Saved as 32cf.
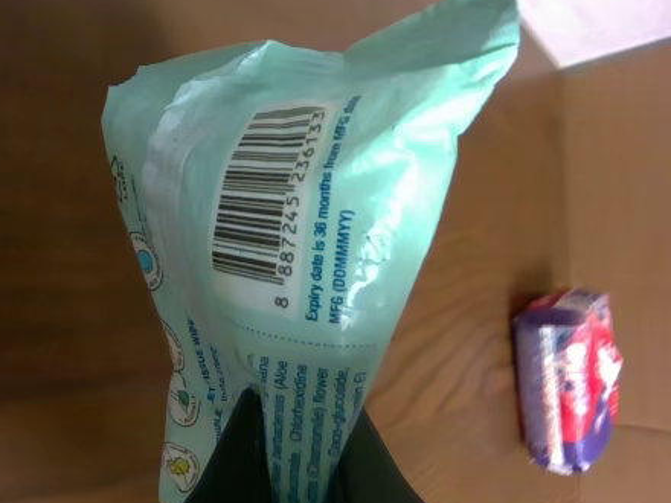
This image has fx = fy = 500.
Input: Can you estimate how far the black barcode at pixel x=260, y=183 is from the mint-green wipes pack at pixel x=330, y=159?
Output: 1.1 centimeters.
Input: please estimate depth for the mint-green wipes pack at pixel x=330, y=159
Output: 7.2 centimeters.
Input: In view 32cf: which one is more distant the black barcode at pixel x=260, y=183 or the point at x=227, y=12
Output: The point at x=227, y=12.
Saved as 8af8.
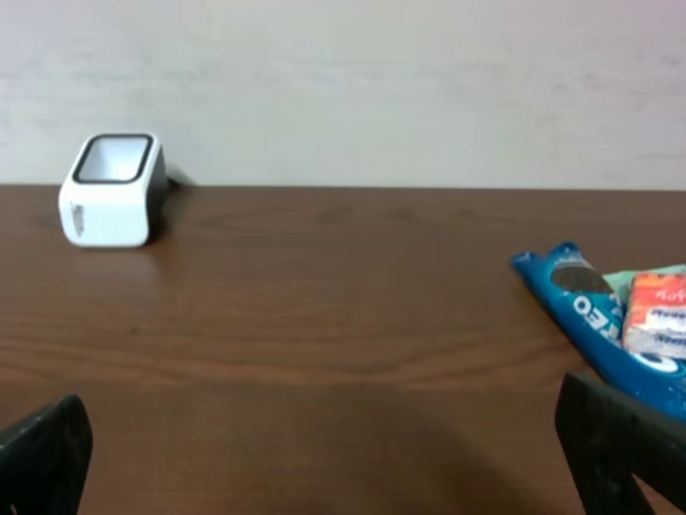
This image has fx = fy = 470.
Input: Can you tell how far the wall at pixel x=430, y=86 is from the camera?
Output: 57.1 centimeters.
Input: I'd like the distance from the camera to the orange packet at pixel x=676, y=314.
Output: 31.9 centimeters.
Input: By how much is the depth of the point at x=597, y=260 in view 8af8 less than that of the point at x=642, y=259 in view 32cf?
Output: 8.7 centimeters.
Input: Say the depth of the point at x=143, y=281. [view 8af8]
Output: 41.9 centimeters.
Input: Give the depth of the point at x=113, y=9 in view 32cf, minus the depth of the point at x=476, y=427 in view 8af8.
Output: -14.4 centimeters.
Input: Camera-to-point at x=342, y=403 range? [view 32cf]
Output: 7.4 centimeters.
